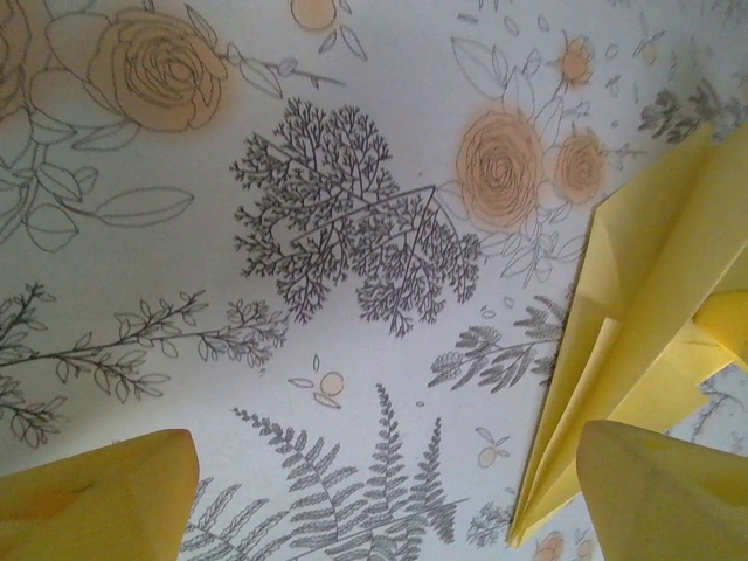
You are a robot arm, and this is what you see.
gripper to the plane at (637, 339): go left or go right? right
Forward distance along the tool axis, fingertips to the plane at (637, 339)? about 7.7 centimeters
